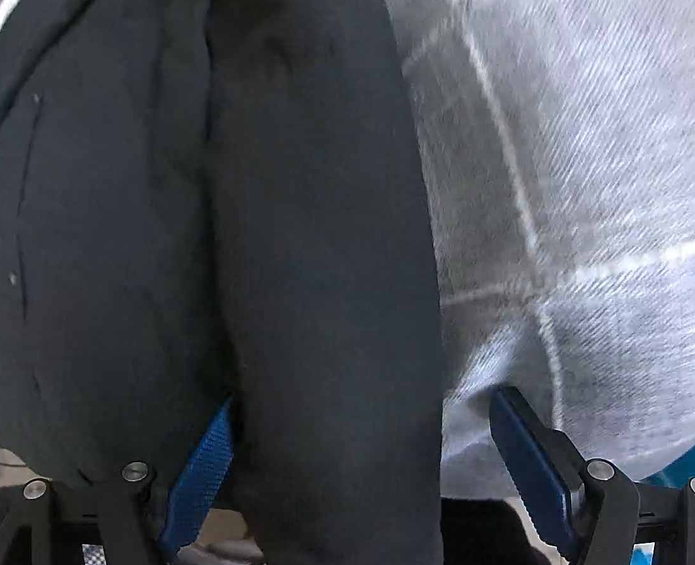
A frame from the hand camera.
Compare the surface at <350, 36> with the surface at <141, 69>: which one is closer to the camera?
I'd say the surface at <350, 36>.
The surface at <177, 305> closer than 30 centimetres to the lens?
Yep.
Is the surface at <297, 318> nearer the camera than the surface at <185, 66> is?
Yep.
